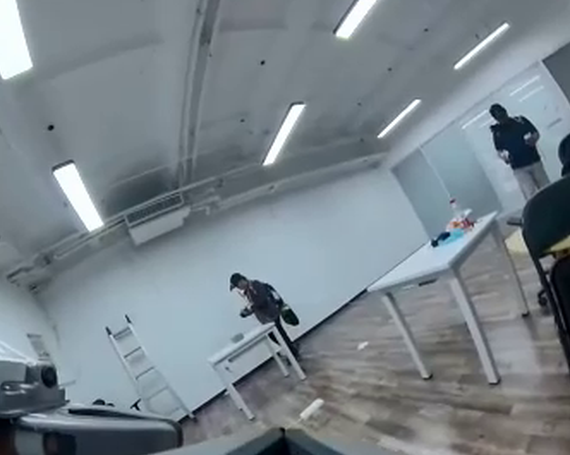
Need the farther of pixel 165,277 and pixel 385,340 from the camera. pixel 165,277
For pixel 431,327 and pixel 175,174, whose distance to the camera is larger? pixel 175,174
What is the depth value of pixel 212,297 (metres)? 4.06
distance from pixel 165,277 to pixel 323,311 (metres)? 2.86
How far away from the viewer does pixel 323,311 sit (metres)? 4.54
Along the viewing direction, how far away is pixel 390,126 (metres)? 5.40
